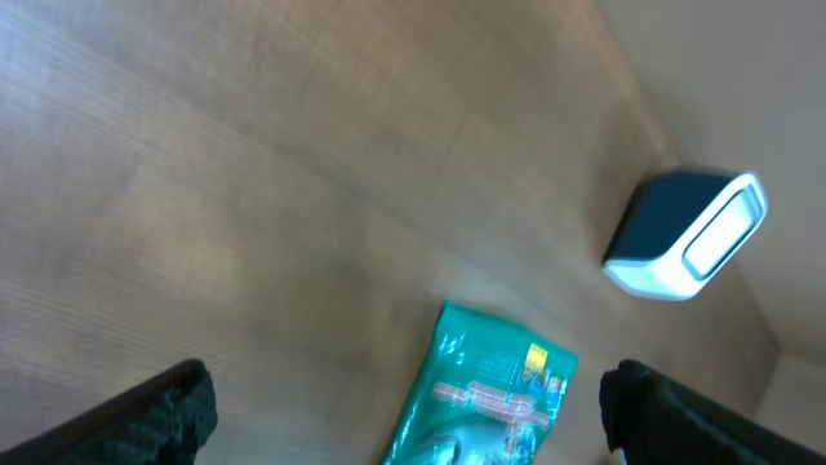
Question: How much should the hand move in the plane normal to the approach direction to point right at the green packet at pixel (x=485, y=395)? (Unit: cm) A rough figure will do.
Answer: 6 cm right and 18 cm down

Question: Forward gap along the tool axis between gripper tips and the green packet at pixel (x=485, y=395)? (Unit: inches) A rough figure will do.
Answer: approximately 6 in

